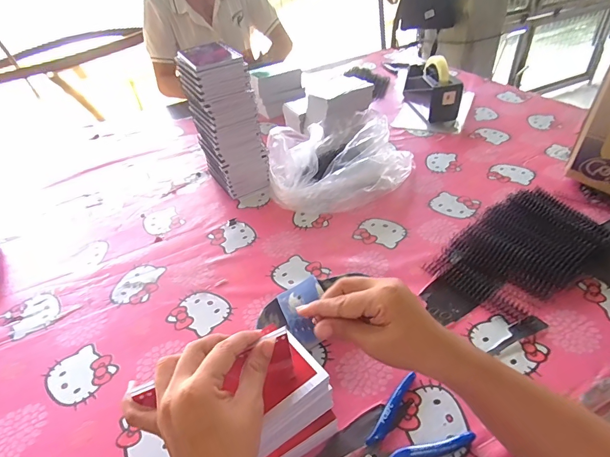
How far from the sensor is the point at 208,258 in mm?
636

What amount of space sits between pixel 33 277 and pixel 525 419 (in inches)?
28.24

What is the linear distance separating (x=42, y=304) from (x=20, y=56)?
130.9 centimetres

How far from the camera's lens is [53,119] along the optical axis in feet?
5.023

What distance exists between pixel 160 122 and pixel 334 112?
23.21 inches

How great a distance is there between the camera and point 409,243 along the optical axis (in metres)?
0.623

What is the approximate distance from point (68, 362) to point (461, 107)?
986 mm

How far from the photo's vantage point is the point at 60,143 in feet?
3.442

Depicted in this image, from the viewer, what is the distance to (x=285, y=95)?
1.062 metres

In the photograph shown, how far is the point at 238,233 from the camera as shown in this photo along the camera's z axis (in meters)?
0.680

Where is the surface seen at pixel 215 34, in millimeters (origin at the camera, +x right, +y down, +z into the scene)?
(-308, -670, 1300)

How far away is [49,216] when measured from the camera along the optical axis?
776 mm

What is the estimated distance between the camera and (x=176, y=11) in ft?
4.119

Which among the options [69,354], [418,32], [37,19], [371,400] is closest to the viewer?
[371,400]

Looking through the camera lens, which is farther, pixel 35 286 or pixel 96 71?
pixel 96 71

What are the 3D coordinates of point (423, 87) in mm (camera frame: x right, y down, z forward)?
(296, -353, 940)

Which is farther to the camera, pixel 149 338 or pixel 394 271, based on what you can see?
pixel 394 271

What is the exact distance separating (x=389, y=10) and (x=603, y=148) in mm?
1775

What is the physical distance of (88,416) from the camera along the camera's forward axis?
0.447 metres

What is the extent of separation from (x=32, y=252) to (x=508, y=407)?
30.07 inches

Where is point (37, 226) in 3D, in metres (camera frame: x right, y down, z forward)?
(-0.528, -0.004, 0.749)

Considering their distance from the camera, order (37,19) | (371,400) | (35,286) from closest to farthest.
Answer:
(371,400) → (35,286) → (37,19)

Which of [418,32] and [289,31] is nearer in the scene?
[289,31]
